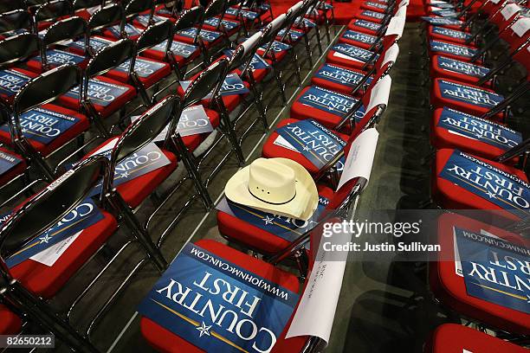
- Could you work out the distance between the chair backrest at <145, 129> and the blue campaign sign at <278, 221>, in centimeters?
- 59.4 cm
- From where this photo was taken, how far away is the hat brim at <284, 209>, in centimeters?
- 125.9 cm
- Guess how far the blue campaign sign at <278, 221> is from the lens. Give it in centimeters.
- 127.1 cm
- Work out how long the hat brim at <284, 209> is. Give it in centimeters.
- 36.3 cm
